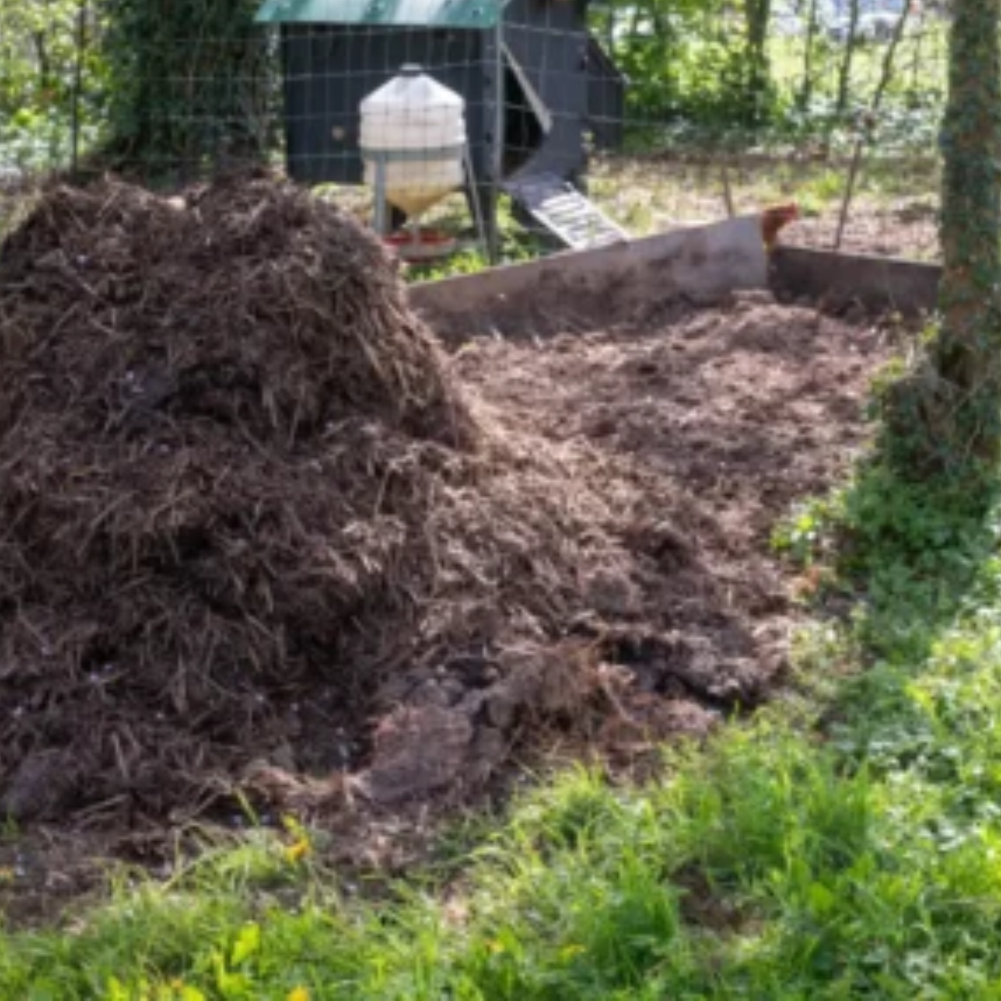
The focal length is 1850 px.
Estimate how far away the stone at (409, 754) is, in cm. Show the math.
Edge pixels: (361, 794), (468, 707)
Actual size ~ 34.2 cm
Size in pixels = sqrt((468 - 361)**2 + (794 - 707)**2) = 138 px
Distance = focal length * actual size / size in pixels = 1850 * 34.2 / 138 = 458.5 cm
